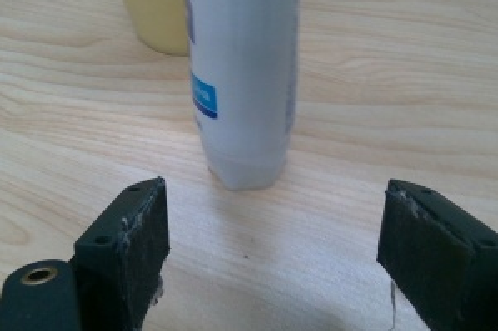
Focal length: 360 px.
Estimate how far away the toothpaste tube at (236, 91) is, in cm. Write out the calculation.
True span: about 3.4 cm
Edges: (192, 91), (295, 91)
Span in the image = 295 - 192 = 103 px
Depth = focal length * true span / span in the image = 360 * 3.4 / 103 = 11.9 cm
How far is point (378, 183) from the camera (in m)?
0.156
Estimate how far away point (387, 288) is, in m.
0.131
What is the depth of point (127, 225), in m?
0.075
